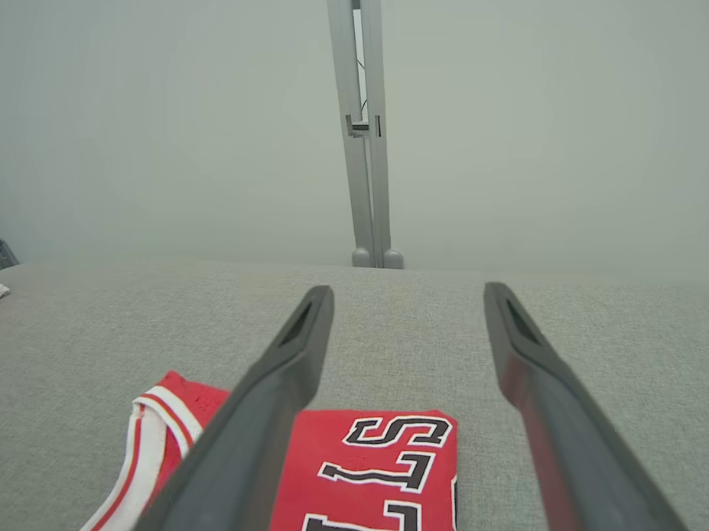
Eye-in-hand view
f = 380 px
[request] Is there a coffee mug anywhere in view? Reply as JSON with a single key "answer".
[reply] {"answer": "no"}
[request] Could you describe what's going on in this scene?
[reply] Two dark gray gripper fingers reach over a gray textured surface where a red garment with white trim and black-and-white lettering is lying. Behind it is a pale, plain wall or set of panels with gray vertical posts near the middle.
[request] I'd like the distance from the camera to pixel x=177, y=328. I need it in centimetres.
[reply] ~39.9 cm
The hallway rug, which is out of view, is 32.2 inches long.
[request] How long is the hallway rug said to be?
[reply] 32.2 inches
[request] please estimate depth for the jersey located at x=364, y=473
I need it in centimetres.
[reply] ~22.1 cm
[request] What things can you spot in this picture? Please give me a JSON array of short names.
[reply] ["red jersey", "gray gripper fingers", "gray textured surface", "pale wall or panels", "gray vertical posts"]
